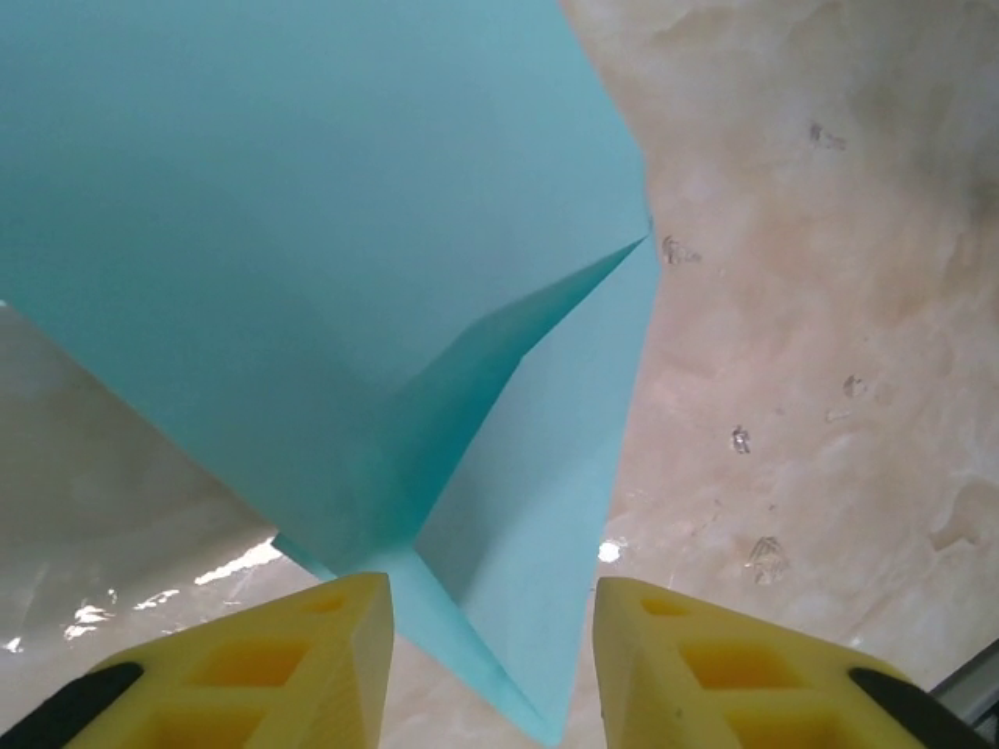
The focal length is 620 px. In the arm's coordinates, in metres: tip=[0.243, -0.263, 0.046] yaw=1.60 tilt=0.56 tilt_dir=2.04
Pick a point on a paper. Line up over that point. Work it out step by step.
Paper: pixel (303, 222)
Spot straight below the gripper: (422, 529)
Gap right in the image ≈ -0.018 m
Gap up in the image ≈ 0.057 m
Image right, in the arm's axes = (cos(yaw), sin(yaw)) = (cos(1.60), sin(1.60)) = (-0.029, 1.000)
Image up, in the arm's axes = (-sin(yaw), cos(yaw)) = (-1.000, -0.029)
Move = gap right × image right + gap up × image up = -0.018 × (-0.029, 1.000) + 0.057 × (-1.000, -0.029) = (-0.056, -0.020) m
New position = tip + move = (0.243, -0.263) + (-0.056, -0.020) = (0.187, -0.283) m
Distance to move = √((-0.056)² + (-0.020)²) = 0.059 m
Already lined up (within 0.02 m)? 0.059 ≥ 0.02, so no
